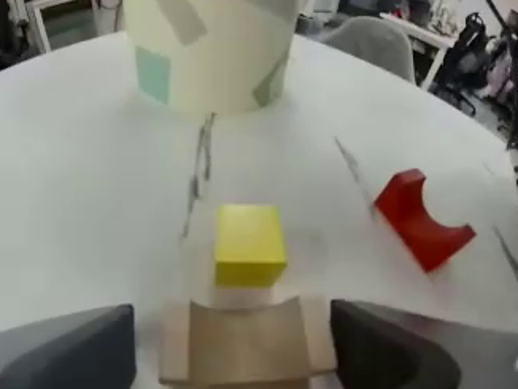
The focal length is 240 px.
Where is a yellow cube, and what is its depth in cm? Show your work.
Position in the image: (250, 258)
Edges: (215, 246), (283, 246)
Apparent size = 283 - 215 = 68 px
Physical size ≈ 3.0 cm
Distance = focal length * physical size / apparent size = 240 * 3.0 / 68 = 10.6 cm
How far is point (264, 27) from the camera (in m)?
0.17
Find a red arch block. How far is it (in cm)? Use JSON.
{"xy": [431, 240], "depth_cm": 12.3}
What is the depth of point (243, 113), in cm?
22.6
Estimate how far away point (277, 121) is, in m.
0.22
